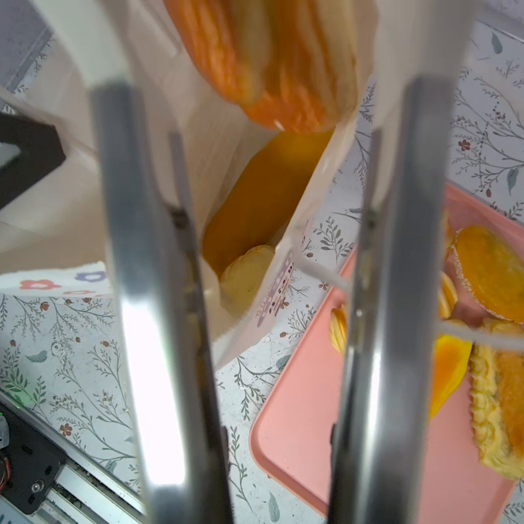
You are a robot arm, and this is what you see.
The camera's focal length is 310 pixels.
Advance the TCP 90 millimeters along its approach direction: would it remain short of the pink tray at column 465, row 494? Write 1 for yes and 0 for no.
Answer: 1
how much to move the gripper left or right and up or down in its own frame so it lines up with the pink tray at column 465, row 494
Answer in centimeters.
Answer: 20.6 centimeters right, 27.4 centimeters down.
